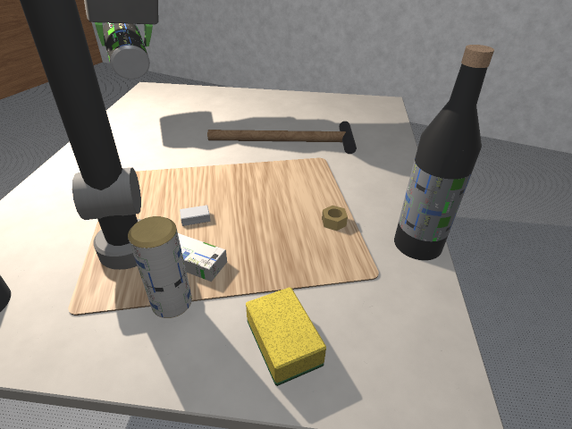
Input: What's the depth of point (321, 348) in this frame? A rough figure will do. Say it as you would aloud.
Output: forty-two centimetres
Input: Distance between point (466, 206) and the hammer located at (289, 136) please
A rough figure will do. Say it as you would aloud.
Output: one hundred seventy-four centimetres
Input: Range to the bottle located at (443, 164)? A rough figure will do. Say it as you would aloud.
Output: forty-eight centimetres
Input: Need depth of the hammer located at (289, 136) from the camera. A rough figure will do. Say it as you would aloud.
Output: eighty-six centimetres
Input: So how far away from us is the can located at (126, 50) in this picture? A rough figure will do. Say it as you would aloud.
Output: seventy-three centimetres
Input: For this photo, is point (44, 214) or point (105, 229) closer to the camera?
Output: point (105, 229)
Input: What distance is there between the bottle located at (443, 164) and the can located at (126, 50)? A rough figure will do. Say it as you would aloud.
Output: sixty-one centimetres
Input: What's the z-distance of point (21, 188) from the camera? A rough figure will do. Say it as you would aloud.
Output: seventy-two centimetres
